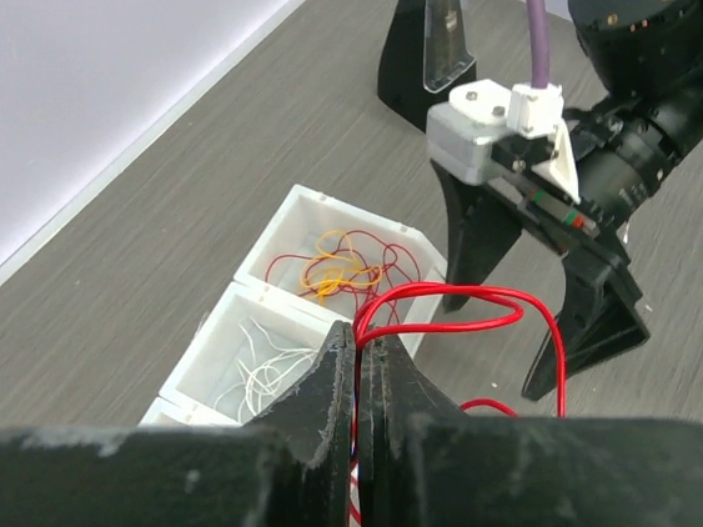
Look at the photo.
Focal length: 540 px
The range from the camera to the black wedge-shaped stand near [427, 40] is 0.580 metres.
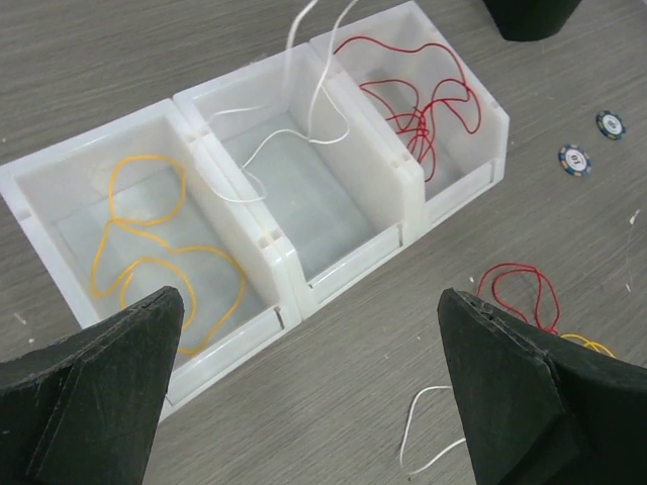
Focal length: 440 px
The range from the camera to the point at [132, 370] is 0.107 metres.
